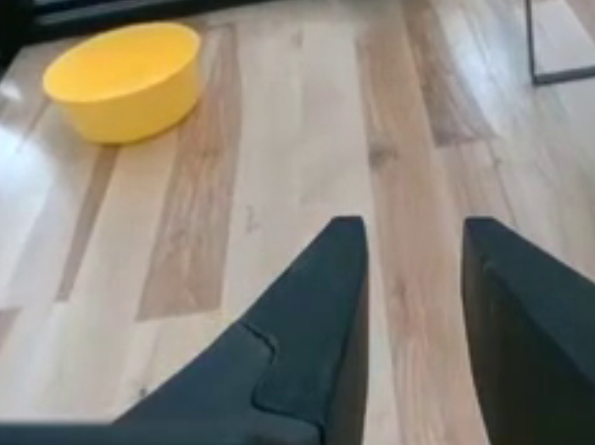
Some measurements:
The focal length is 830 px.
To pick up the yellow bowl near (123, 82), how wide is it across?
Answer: Just about 10.0 centimetres.
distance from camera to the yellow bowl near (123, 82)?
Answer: Depth: 63.7 centimetres.
